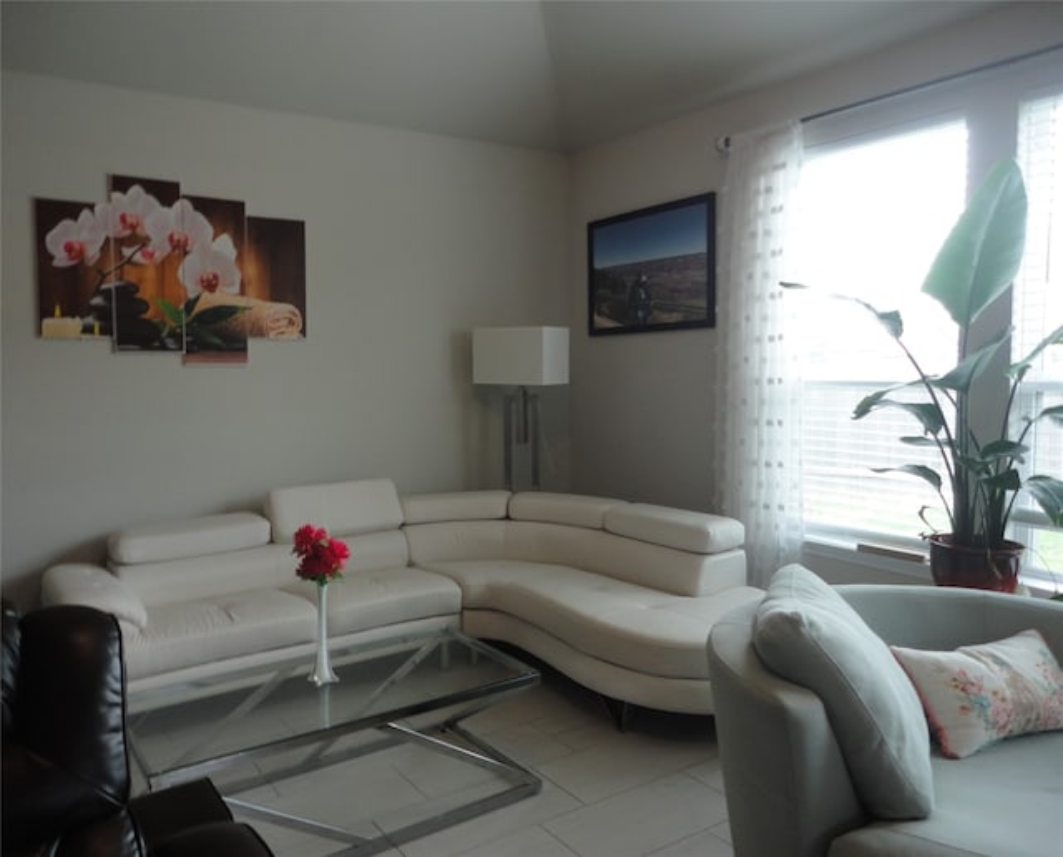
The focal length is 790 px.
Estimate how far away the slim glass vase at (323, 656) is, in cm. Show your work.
Endpoints: (317, 584), (327, 685)
Physical size: about 33.7 cm
Size in pixels = sqrt((327 - 317)^2 + (685 - 584)^2) = 101 px
Distance = focal length * physical size / size in pixels = 790 * 33.7 / 101 = 263.6 cm
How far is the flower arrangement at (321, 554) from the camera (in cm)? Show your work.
Endpoints: (321, 526), (321, 586)
Physical size: about 19.7 cm
Size in pixels = 586 - 526 = 60 px
Distance = focal length * physical size / size in pixels = 790 * 19.7 / 60 = 259.4 cm
